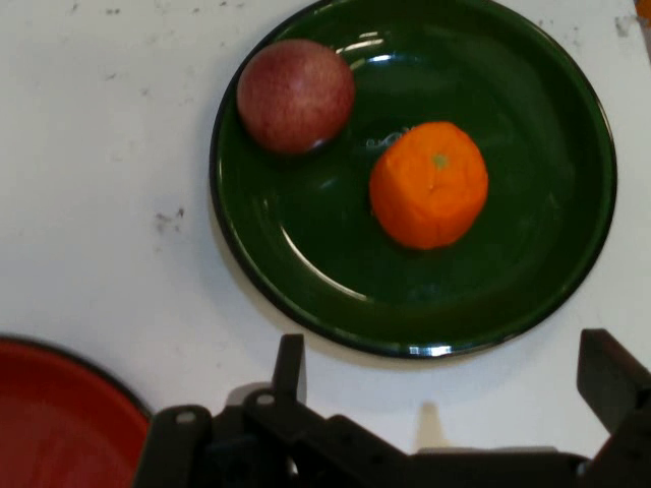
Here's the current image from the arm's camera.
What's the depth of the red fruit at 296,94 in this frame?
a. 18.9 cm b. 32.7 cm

b. 32.7 cm

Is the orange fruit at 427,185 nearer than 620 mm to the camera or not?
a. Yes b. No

a. Yes

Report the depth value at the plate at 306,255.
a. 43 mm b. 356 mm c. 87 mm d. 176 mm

b. 356 mm

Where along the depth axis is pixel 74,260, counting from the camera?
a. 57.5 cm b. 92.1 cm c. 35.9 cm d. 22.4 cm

c. 35.9 cm

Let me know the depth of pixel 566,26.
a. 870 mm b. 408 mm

b. 408 mm

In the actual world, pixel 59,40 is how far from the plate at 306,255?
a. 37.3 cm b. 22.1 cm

b. 22.1 cm

